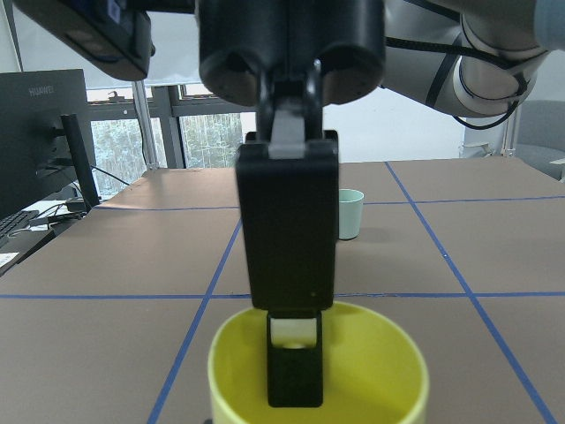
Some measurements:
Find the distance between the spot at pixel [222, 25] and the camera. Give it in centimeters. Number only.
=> 13.8
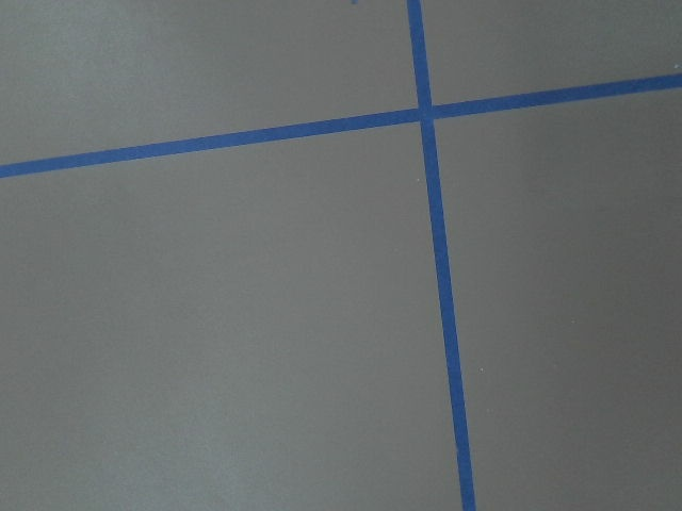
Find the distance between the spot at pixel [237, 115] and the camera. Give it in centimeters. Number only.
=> 38.5
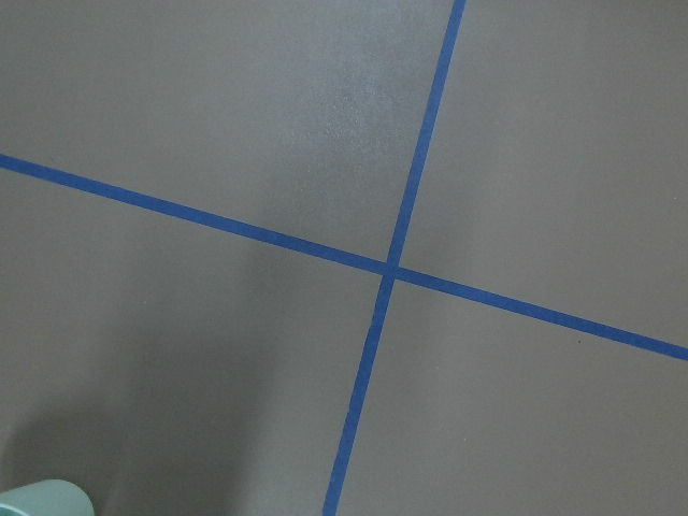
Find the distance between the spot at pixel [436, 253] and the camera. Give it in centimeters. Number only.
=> 39.6
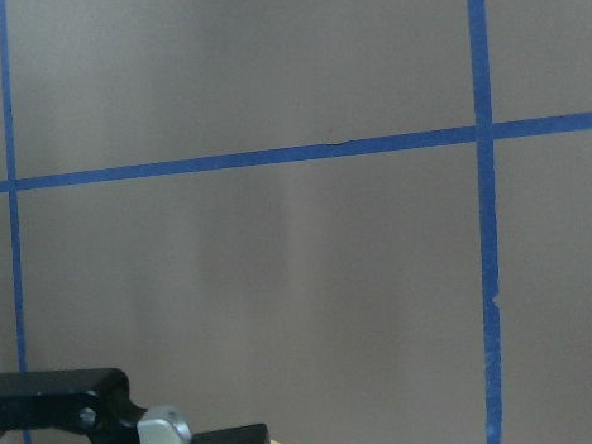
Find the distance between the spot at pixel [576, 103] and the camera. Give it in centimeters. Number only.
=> 34.8
